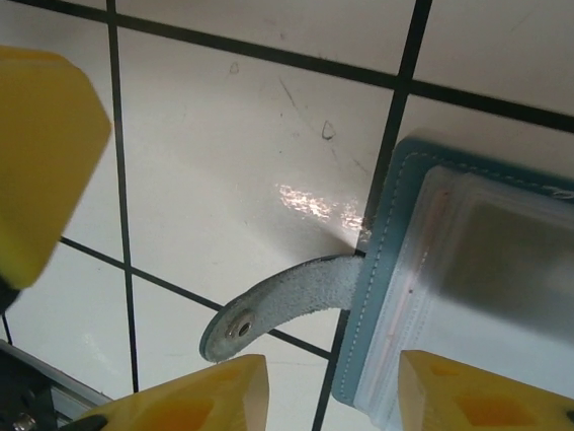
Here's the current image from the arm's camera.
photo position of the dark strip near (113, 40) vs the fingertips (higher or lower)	higher
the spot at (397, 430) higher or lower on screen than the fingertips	lower
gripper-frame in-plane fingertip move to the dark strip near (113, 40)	left: 2.9 inches, up: 2.7 inches
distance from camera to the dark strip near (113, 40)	5.3 inches
